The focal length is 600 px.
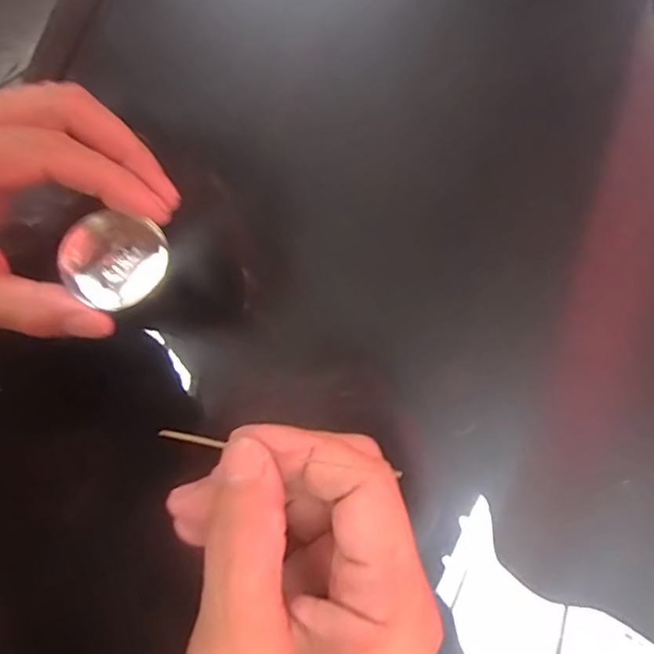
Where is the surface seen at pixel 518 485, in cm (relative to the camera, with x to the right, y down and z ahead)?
(84.7, 70.1, 262.9)

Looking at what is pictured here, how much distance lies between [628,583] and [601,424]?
0.607m

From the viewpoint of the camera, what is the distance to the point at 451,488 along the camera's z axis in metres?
2.728

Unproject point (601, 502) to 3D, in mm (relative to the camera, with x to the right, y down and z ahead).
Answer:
(1095, 700, 2379)

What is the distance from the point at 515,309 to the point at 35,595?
207.5 cm

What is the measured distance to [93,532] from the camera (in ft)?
1.392

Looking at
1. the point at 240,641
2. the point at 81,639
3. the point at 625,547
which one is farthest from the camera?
the point at 625,547

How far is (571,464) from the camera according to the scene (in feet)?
8.226

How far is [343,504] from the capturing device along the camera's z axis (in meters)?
0.180

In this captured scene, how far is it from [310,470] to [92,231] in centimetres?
13.1

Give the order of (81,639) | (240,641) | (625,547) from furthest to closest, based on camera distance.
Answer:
(625,547) → (81,639) → (240,641)

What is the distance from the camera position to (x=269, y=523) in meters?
0.172

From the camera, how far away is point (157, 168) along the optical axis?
0.776 ft

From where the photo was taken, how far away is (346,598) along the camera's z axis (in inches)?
6.74

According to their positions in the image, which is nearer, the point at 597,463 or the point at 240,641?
the point at 240,641

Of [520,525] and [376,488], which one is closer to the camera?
[376,488]

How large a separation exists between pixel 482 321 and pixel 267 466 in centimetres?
217.7

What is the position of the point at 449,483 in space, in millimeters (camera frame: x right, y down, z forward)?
(564, 719, 2735)

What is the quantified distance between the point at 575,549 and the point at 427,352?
40.59 inches

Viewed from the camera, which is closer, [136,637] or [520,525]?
[136,637]

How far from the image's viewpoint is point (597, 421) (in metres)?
2.493

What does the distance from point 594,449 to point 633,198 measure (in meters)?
1.030

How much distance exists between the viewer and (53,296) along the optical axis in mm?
220
